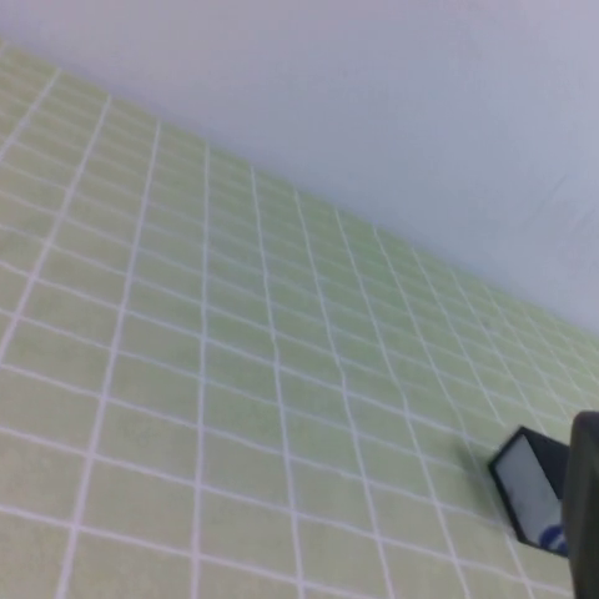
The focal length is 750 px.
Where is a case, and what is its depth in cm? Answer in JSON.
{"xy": [525, 488], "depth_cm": 46.2}
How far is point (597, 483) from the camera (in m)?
0.100
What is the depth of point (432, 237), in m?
0.840
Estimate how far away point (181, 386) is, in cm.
39.7
